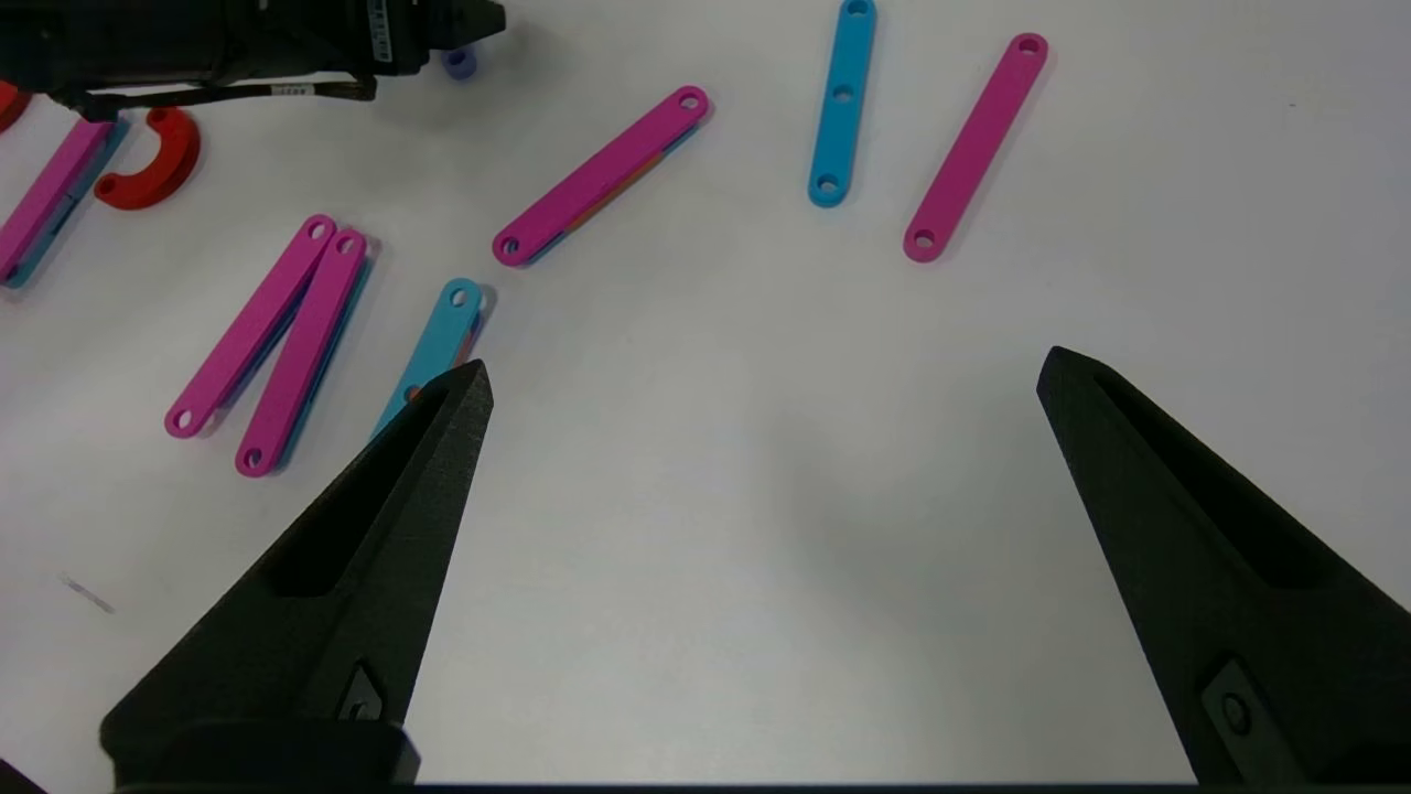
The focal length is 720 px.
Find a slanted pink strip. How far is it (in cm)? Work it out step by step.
Position in the image: (601, 175)
Opposite edges: (499, 260), (706, 94)
Span in the image = √((706 - 499)² + (260 - 94)²) = 265 px
Physical span ≈ 12.9 cm
Distance from the camera = focal length · physical span / span in the image = 720 · 12.9 / 265 = 35.0 cm
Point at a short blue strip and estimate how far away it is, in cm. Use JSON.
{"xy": [841, 100], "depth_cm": 34.1}
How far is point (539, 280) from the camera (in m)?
0.347
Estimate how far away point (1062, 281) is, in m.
0.305
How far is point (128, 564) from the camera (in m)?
0.337
